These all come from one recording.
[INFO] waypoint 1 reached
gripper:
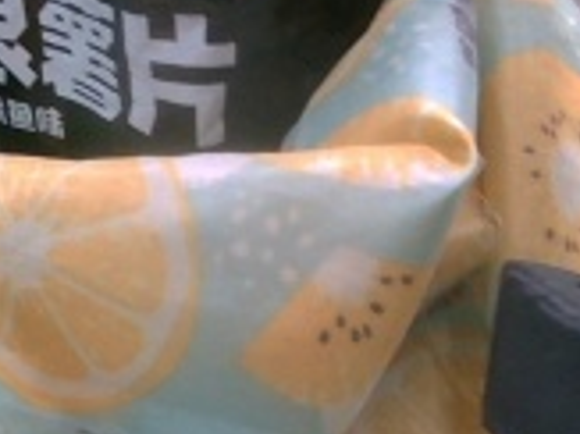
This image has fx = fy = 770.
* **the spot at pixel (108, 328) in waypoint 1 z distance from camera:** 9.4 centimetres
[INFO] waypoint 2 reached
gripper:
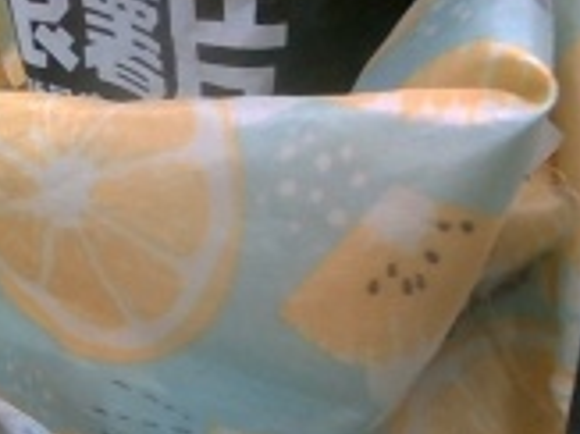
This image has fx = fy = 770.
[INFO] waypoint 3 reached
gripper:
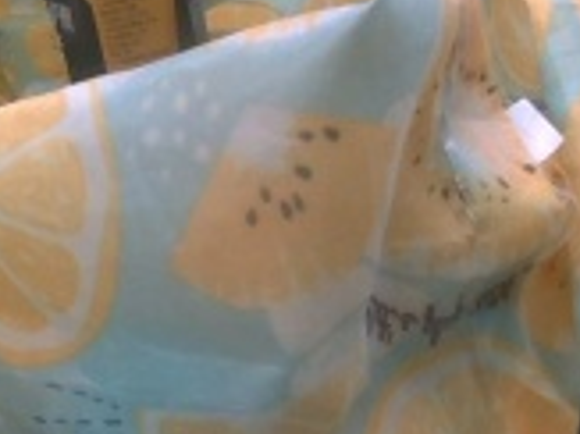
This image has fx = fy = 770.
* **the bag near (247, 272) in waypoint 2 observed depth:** 9.0 centimetres
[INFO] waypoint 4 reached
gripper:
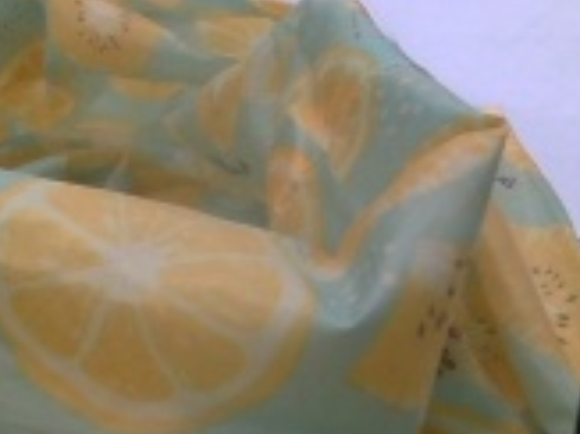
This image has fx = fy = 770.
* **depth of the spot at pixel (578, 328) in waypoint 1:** 8.6 centimetres
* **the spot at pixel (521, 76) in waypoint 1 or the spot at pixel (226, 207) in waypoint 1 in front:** the spot at pixel (226, 207) in waypoint 1
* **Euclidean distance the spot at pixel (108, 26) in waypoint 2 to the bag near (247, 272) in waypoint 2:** 5.3 centimetres
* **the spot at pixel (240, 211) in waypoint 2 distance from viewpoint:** 8.9 centimetres
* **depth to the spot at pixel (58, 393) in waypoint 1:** 10.0 centimetres
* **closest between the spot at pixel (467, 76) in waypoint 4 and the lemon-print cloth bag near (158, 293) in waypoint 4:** the lemon-print cloth bag near (158, 293) in waypoint 4
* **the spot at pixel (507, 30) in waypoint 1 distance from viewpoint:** 14.4 centimetres
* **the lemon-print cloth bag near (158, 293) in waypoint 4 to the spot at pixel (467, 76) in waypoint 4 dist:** 34.6 centimetres
